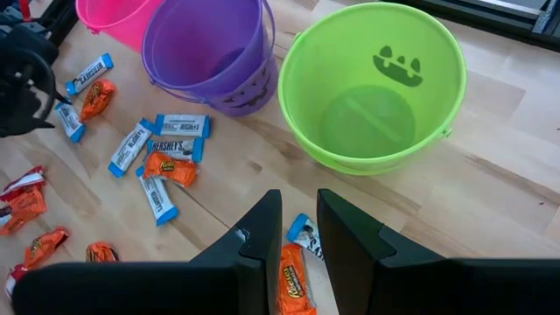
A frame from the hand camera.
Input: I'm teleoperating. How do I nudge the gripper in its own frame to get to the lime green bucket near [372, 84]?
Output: Right by 10.1 cm, up by 1.7 cm, forward by 25.3 cm
